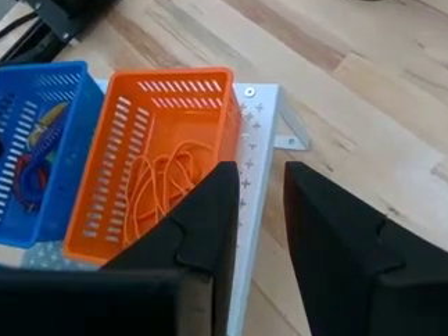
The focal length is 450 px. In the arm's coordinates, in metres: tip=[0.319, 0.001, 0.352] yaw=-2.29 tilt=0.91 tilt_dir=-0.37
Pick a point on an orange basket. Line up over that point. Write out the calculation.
Orange basket: pixel (169, 108)
Going straight down, the gripper lands at: (392, 293)
Offset right in the image ≈ -0.153 m
Offset up in the image ≈ 0.147 m
Image right, in the arm's axes = (cos(yaw), sin(yaw)) = (cos(-2.29), sin(-2.29)) = (-0.659, -0.752)
Image up, in the arm's axes = (-sin(yaw), cos(yaw)) = (0.752, -0.659)
Move = offset right × image right + offset up × image up = -0.153 × (-0.659, -0.752) + 0.147 × (0.752, -0.659) = (0.211, 0.018) m
New position = tip + move = (0.319, 0.001) + (0.211, 0.018) = (0.530, 0.019) m
Distance to move = √(0.211² + 0.018²) = 0.212 m
Lined up before the move (within 0.02 m)? 0.212 ≥ 0.02, so no
